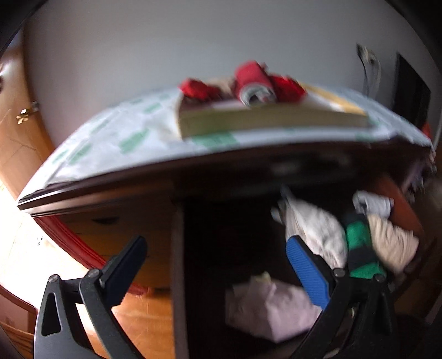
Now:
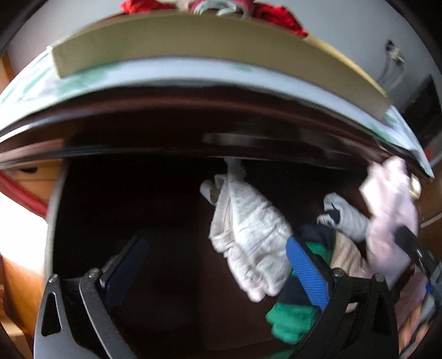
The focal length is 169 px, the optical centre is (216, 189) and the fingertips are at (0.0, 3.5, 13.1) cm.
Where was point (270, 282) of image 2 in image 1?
[336, 255]
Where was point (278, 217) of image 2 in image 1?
[327, 213]
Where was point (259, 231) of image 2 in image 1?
[318, 225]
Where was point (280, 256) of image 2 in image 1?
[337, 237]
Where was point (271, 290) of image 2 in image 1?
[338, 262]
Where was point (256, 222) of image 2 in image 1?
[314, 219]
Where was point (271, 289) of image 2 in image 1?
[338, 261]
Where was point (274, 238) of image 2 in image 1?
[328, 227]
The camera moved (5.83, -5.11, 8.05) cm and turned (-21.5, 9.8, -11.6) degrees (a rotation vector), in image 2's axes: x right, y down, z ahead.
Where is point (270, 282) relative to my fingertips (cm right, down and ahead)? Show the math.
Match in image 1: (336, 255)
Lens distortion: too large to triangulate
Depth by eye ≈ 15.1 cm
Right of the camera ≈ 5.7 cm
Down from the camera ≈ 9.8 cm
Offset = (right, down, depth) − fingertips = (5.7, 9.8, 15.1) − (0.0, 3.5, 13.1) = (5.7, 6.3, 2.0) cm
Would closing now pinch that exact spot? no
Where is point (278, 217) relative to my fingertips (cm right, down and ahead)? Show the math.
Match in image 1: (327, 213)
Lens distortion: too large to triangulate
Depth by eye ≈ 17.5 cm
Right of the camera ≈ 6.8 cm
Down from the camera ≈ 3.2 cm
Offset = (right, down, depth) − fingertips = (6.8, 3.2, 17.5) − (0.0, 3.5, 13.1) = (6.8, -0.3, 4.4) cm
Would closing now pinch that exact spot? no
